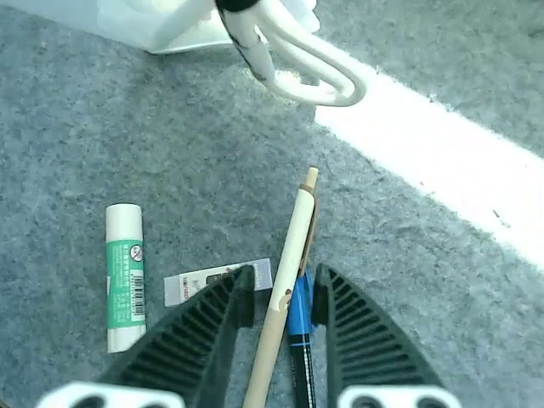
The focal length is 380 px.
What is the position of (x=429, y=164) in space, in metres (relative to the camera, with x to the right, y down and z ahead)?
(0.088, -0.024, 0.229)

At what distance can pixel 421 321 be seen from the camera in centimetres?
20.4

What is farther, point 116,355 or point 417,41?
point 417,41

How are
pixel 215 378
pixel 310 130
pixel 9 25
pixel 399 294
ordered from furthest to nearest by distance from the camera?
pixel 9 25 > pixel 310 130 > pixel 399 294 > pixel 215 378

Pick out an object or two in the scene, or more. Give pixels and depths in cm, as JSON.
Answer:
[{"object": "green glue stick", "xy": [123, 272], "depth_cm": 21.2}, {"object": "cream pen", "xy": [297, 217], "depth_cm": 20.3}, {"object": "blue pen", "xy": [299, 341], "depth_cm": 19.9}]

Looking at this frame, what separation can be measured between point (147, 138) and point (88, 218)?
6.3 centimetres

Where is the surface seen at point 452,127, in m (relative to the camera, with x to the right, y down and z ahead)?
(0.105, -0.048, 0.236)

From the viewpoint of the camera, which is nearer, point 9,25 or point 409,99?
point 409,99

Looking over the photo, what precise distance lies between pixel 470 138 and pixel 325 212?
0.327ft

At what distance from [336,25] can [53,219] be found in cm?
23.0

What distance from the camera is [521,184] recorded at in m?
0.22

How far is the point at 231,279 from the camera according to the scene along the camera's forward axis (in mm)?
120

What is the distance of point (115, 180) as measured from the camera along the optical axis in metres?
0.25

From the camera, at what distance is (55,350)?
221mm

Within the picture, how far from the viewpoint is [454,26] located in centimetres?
25.9

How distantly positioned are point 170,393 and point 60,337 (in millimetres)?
185

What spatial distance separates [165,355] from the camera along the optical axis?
87mm

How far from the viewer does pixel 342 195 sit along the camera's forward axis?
229mm
